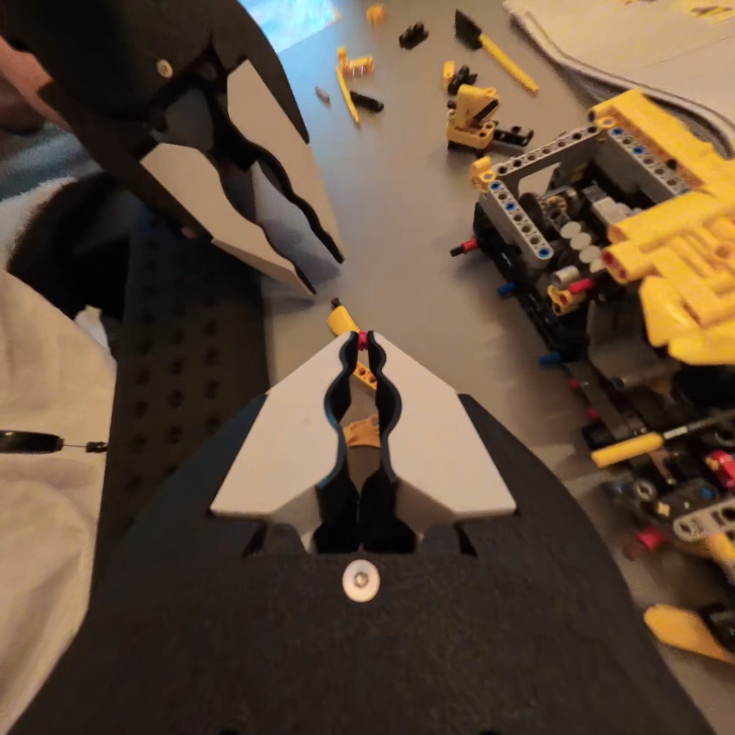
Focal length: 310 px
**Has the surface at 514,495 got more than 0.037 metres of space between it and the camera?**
Yes

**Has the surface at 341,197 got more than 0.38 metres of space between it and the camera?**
No

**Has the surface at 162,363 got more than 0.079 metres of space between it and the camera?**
Yes

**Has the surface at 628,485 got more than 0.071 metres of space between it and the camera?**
Yes

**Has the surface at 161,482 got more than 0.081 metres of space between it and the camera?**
Yes

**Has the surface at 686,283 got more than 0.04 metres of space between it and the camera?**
Yes

